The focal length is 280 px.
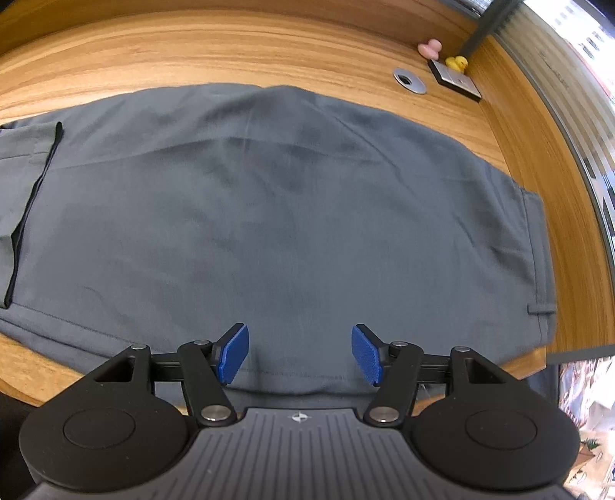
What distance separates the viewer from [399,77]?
0.37 metres

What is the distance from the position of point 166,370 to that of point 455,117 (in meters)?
0.48

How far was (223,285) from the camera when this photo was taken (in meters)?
0.20

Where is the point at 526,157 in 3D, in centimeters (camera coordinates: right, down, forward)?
(36.1, -16.0, 33.7)

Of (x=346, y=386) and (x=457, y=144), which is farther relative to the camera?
(x=457, y=144)

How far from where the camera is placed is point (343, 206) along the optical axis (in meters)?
0.24

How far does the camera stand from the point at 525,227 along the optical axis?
0.917ft

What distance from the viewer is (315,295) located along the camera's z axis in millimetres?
210

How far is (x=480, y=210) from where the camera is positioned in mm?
278

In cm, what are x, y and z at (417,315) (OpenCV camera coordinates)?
(9.6, 5.1, 22.4)

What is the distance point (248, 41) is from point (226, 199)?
0.28 meters

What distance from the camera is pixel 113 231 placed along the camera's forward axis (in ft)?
0.61

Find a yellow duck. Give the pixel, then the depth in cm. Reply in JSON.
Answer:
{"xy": [456, 62], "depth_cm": 41.9}

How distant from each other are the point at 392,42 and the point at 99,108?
0.51 metres

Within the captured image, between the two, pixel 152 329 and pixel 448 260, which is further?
pixel 448 260

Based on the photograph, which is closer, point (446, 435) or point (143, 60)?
point (446, 435)

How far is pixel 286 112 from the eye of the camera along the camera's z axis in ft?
0.77

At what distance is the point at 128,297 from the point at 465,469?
0.21 metres
